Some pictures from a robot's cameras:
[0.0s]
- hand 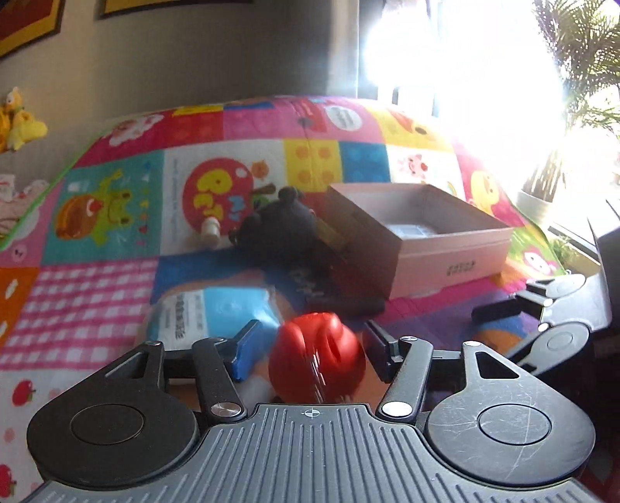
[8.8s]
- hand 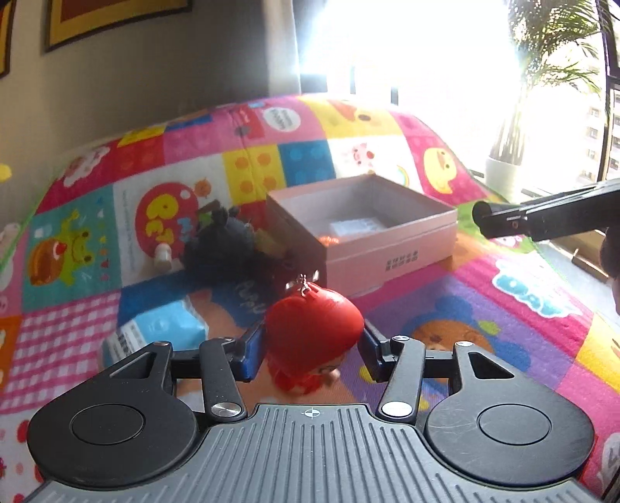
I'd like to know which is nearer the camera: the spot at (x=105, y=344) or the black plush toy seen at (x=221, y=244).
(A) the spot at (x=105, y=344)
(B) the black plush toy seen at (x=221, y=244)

(A) the spot at (x=105, y=344)

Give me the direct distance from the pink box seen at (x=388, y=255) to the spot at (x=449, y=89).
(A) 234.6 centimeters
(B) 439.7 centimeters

(A) 234.6 centimeters

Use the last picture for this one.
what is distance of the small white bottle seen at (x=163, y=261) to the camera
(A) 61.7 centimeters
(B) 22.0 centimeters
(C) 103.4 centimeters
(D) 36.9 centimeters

(D) 36.9 centimeters

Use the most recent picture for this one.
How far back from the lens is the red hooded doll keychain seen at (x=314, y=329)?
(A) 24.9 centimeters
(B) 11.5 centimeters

(B) 11.5 centimeters

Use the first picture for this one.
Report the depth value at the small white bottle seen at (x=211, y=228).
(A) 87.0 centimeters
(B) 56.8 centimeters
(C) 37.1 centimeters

(C) 37.1 centimeters

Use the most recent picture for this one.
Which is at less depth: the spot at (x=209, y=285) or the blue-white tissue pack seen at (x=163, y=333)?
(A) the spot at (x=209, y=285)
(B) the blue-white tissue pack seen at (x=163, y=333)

(B) the blue-white tissue pack seen at (x=163, y=333)

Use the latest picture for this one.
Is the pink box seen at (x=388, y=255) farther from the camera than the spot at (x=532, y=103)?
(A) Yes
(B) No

(B) No

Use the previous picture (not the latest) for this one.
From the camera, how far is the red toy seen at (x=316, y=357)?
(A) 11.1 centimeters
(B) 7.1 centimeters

(A) 11.1 centimeters

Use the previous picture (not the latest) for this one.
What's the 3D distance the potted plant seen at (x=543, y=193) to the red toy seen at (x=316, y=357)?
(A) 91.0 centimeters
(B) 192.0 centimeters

(B) 192.0 centimeters

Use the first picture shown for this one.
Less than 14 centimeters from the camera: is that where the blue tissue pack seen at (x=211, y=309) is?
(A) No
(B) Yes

(A) No

